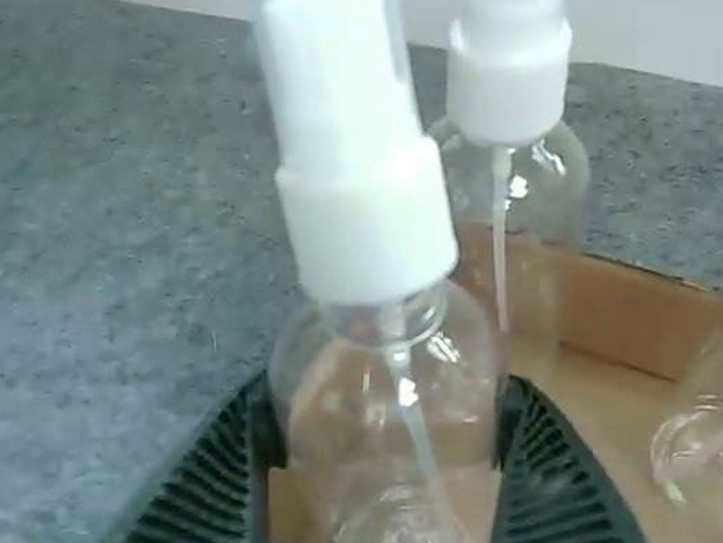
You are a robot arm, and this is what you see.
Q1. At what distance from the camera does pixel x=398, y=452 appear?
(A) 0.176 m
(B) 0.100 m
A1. (B)

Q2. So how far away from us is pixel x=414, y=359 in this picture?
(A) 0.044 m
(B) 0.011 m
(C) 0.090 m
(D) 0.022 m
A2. (C)

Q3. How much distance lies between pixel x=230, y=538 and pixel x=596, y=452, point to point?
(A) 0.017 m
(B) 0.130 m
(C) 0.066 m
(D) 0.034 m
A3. (B)

